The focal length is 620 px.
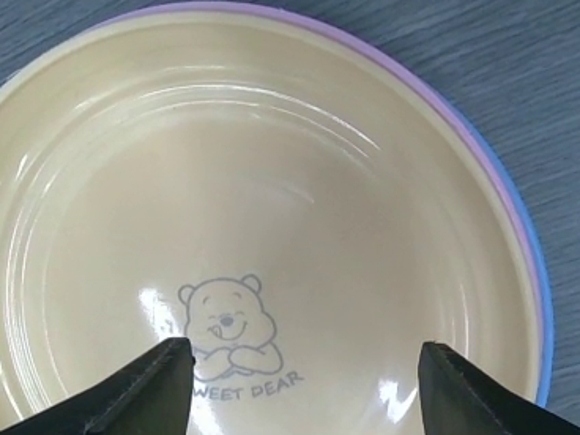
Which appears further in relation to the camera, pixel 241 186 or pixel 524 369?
pixel 241 186

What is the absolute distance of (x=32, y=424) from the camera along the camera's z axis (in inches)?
3.55

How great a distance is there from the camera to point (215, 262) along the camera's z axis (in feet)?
0.693

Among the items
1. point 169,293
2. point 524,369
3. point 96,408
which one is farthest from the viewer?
point 169,293

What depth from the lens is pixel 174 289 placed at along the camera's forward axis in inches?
8.50

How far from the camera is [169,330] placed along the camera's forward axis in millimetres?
217

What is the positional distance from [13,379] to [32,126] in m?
0.092

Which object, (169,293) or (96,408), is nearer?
(96,408)

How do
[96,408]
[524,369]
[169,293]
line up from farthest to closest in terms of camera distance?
[169,293]
[524,369]
[96,408]

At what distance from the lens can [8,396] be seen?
0.221 meters

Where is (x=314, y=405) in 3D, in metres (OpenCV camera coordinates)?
(0.008, 0.065, 0.209)

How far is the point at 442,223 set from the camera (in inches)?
7.29

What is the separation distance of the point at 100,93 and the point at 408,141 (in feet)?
0.316

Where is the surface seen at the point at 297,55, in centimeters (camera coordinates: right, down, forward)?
(0.2, -4.5, 17.9)

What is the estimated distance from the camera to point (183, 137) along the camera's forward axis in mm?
204

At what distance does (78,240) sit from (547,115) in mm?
165

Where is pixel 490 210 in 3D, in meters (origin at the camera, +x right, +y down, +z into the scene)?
(0.054, -0.002, 0.164)

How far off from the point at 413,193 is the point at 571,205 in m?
0.061

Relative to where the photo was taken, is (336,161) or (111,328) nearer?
(336,161)

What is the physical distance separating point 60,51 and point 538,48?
0.148 m

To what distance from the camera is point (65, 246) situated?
0.218 m

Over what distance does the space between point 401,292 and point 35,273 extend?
12.8 centimetres

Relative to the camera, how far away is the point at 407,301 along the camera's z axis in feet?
0.651
